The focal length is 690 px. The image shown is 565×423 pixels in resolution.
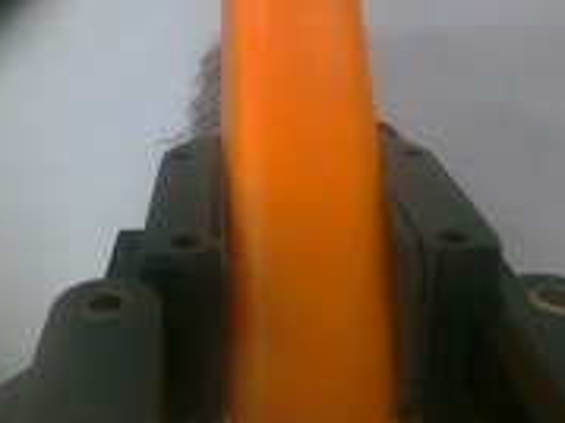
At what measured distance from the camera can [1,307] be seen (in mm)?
200

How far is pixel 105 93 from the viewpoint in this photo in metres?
0.217

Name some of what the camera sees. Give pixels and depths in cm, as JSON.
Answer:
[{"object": "hand brush", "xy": [307, 165], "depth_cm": 8.3}]

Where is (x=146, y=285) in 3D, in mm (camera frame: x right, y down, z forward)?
(-14, 8, 72)

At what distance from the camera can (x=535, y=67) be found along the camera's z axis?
16.2cm

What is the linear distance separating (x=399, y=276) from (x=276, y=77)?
1.07 inches

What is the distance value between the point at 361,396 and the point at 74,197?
14.8 centimetres

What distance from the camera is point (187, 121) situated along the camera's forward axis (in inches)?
7.81

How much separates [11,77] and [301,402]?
206mm

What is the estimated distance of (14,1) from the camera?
0.259m

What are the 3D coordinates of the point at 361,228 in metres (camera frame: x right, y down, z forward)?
(0.009, 0.002, 0.084)

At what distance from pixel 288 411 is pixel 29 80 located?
0.196m

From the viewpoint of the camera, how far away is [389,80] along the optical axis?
6.95 inches

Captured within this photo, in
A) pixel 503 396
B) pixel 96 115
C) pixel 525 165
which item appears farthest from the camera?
pixel 96 115

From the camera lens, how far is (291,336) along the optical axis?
0.079m

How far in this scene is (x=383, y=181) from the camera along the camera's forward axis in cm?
9.0

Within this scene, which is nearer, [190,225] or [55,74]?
[190,225]
